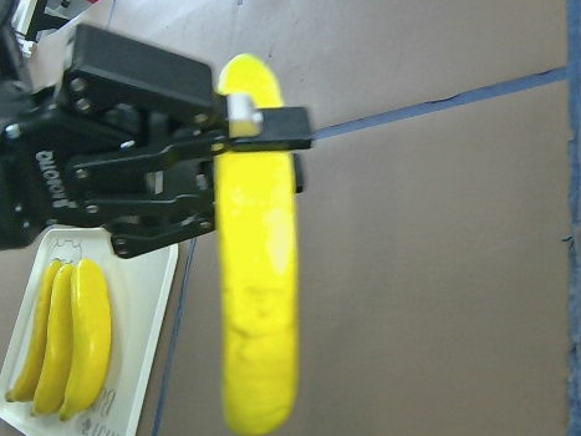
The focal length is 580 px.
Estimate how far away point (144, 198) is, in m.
0.274
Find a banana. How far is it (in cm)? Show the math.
Location: (88, 284)
Endpoints: (82, 411), (95, 264)
Size in pixels = √((95 − 82)² + (411 − 264)²) = 148 px
True size ≈ 17.1 cm
Depth = focal length × true size ÷ size in pixels = 580 × 17.1 ÷ 148 = 67.0 cm
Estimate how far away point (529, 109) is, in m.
0.388
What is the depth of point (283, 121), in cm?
27.6
